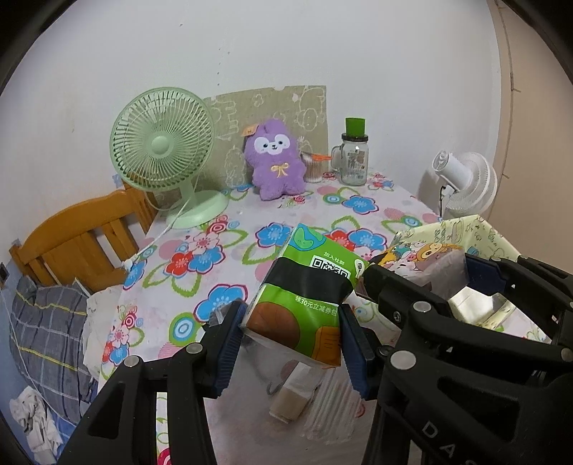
| extra camera distance pixel (152, 293) compared to pixel (356, 326) (mm) | 237 |
| lens-to-pixel (324, 201) distance (mm) | 521 |
| pixel (152, 293) to pixel (389, 266) dist (mm) | 370 |
| camera-to-pixel (389, 266) distance (mm) | 111 |
| pixel (366, 235) depth value (mm) | 403 |
| deeper of pixel (242, 367) and pixel (144, 205) | pixel (144, 205) |
| true distance pixel (366, 235) to pixel (324, 201) (mm) | 162 |
